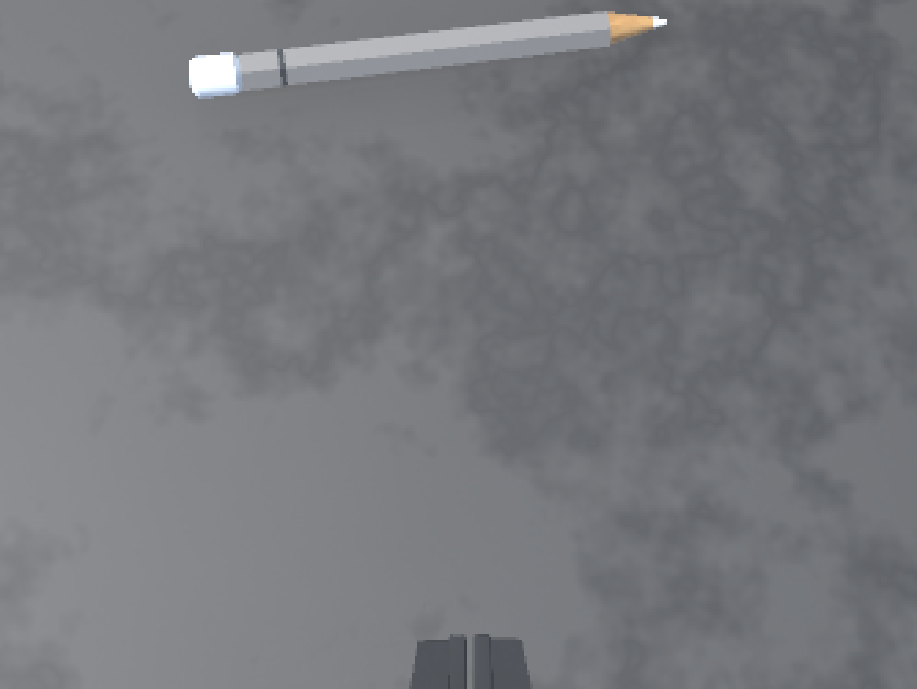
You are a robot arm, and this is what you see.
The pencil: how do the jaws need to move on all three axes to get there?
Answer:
Left by 9 mm, up by 9 mm, forward by 124 mm.
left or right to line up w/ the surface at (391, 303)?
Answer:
Left.
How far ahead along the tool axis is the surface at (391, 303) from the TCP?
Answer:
92 mm.
